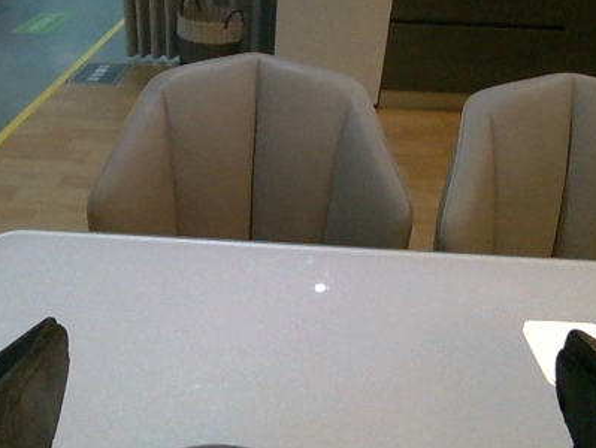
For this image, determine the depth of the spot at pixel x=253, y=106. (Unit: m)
About 0.925m.
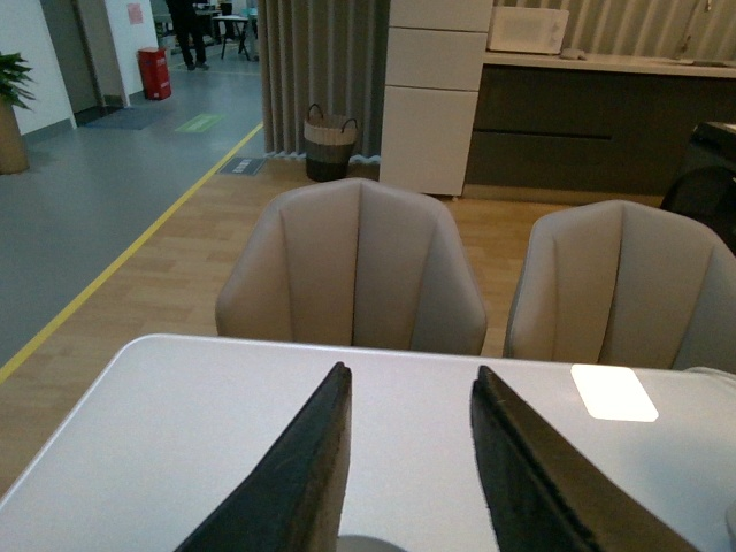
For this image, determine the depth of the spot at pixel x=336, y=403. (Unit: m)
About 0.082m.
